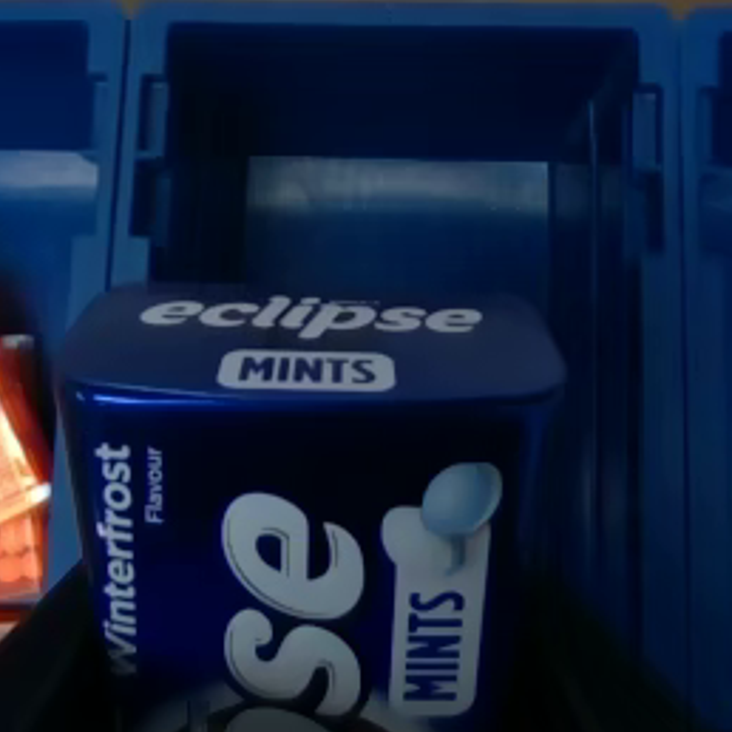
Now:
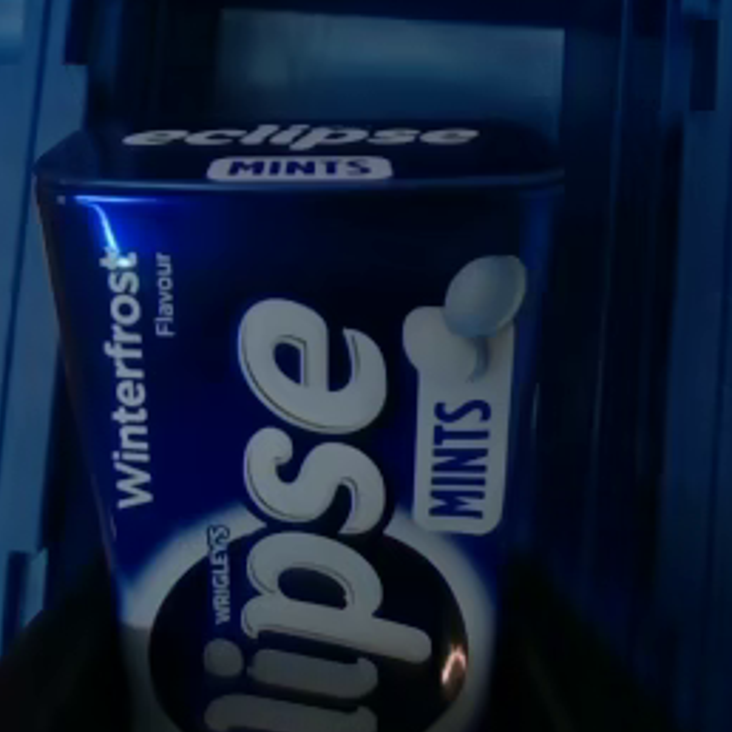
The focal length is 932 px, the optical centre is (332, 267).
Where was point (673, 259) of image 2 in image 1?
[640, 374]
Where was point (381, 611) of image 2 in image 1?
moved
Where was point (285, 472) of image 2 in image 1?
moved
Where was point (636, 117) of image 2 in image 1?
[607, 248]
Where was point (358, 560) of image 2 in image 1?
moved
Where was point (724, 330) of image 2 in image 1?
[687, 432]
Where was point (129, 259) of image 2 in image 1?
moved
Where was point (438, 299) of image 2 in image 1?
moved
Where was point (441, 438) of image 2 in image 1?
moved
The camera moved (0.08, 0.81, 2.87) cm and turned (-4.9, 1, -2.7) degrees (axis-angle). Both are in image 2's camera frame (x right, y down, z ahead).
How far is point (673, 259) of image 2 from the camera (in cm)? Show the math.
Same point in image 1: (640, 374)
Lens distortion: small
Corrected for the turn = (640, 374) rotated by (4.9, -1, 2.7) degrees = (617, 307)
Shift in x = 617 - 673 = -56 px
Pixels from centre = 617 - 332 = 285 px
Depth = (focal length × move right - pixels from centre × move ahead) / shift = (932 × 0.08 - 285 × 2.87) / (-56) = (74.56 - 817.95) / (-56) = -743.39 / (-56) = 13.3 cm
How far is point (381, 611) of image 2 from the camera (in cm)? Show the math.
Same point in image 1: it moved, so can't triangulate
Depth by eye ≈ 6.9 cm
